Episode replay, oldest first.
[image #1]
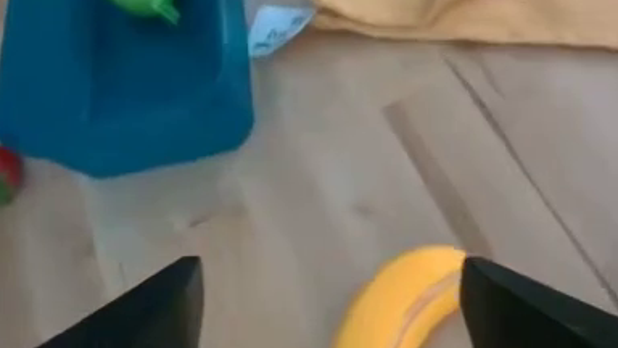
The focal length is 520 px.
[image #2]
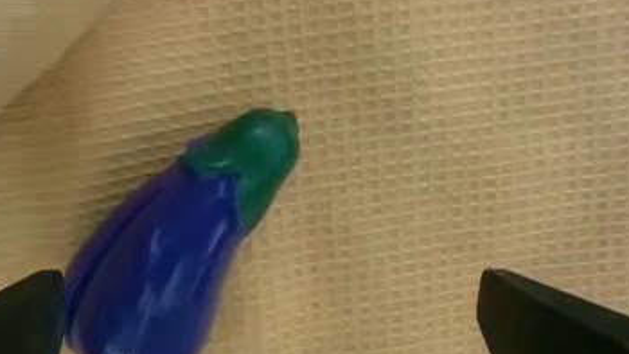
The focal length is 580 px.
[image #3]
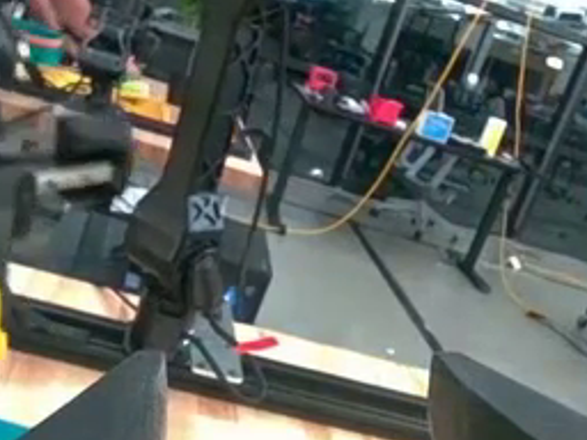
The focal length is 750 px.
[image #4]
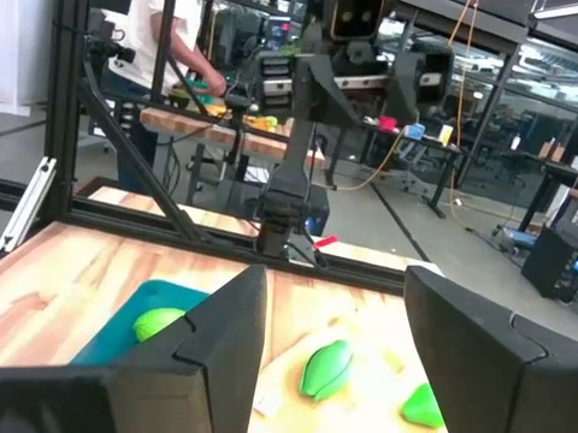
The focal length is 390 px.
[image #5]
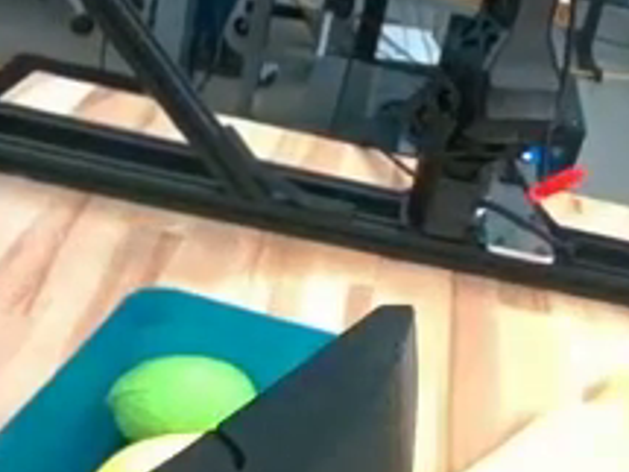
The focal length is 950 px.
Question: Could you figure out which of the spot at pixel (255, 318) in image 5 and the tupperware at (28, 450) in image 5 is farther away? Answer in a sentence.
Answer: The farther one is the spot at pixel (255, 318) in image 5.

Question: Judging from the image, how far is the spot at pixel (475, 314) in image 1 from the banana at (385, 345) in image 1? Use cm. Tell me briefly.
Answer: 11.4 centimeters

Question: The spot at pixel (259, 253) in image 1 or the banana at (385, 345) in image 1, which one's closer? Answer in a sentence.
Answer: I'd say the banana at (385, 345) in image 1.

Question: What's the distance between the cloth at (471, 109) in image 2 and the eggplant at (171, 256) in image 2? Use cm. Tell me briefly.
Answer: Best guess: 8.7 centimeters.

